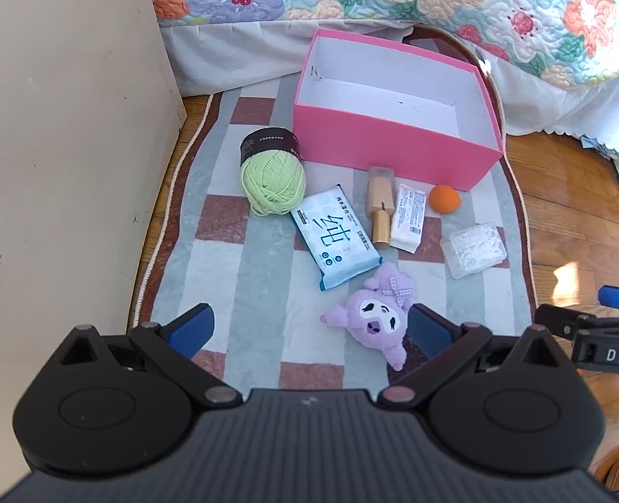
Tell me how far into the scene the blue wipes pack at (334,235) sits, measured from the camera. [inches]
14.3
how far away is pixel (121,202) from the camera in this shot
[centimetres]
30.0
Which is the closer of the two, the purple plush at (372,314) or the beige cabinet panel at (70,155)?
beige cabinet panel
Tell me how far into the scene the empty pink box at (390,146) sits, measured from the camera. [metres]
0.363
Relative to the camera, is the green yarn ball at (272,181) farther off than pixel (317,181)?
No.
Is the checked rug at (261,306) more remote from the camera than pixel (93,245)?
Yes.
